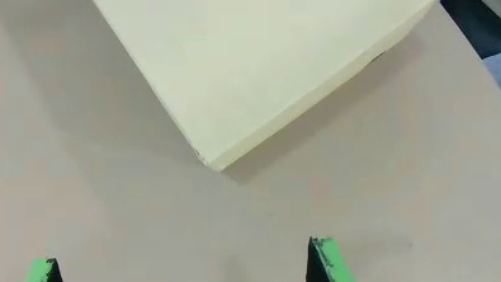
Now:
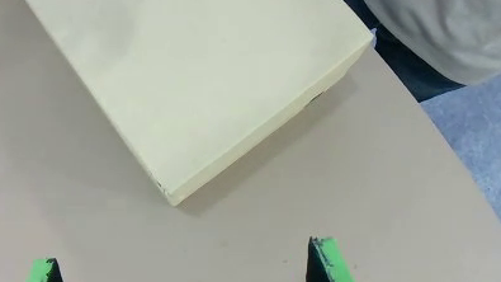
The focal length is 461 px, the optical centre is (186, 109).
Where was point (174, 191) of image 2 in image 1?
[213, 160]
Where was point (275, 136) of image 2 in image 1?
[331, 99]
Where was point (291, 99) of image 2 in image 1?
[345, 63]
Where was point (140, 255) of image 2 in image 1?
[182, 222]
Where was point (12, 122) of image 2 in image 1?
[52, 80]
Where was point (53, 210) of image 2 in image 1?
[94, 172]
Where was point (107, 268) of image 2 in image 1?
[147, 234]
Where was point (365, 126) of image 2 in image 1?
[429, 91]
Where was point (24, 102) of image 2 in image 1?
[65, 58]
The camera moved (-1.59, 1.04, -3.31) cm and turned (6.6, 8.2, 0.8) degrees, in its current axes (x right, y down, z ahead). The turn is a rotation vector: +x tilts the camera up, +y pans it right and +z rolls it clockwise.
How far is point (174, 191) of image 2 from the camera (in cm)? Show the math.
In image 1: (213, 160)
Lens distortion: small
Without the rotation = (213, 160) rotated by (-6.6, -8.2, -0.8) degrees = (148, 215)
Shift in x = 148 - 174 = -26 px
Pixels from centre = 148 - 186 = -38 px
Depth = (focal length * move right - pixels from centre * move ahead) / shift = (461 * (-1.59) - (-38) * (-3.31)) / (-26) = (-732.99 - 125.78) / (-26) = -858.77 / (-26) = 33.0 cm
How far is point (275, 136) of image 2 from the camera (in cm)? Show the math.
In image 1: (331, 99)
Lens distortion: too large to triangulate
Depth by eye ~ 46.3 cm
